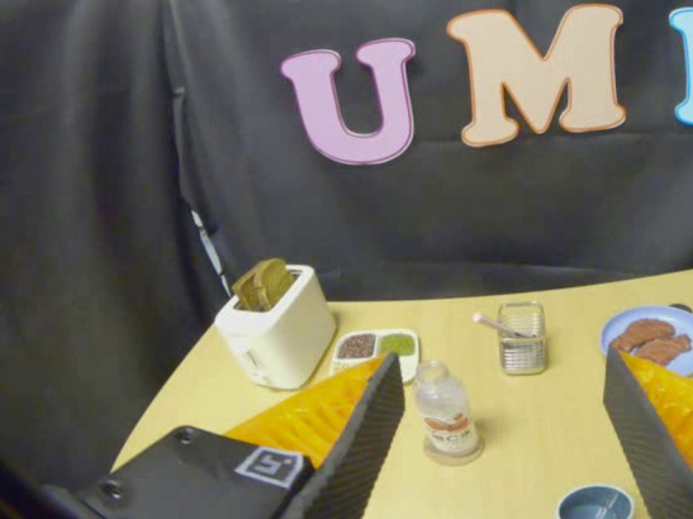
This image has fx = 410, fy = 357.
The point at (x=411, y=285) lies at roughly 1009 millimeters from the camera.
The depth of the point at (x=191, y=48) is 853 millimeters.
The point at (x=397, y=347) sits 719 millimeters from the camera.
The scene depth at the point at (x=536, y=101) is 678 millimeters.
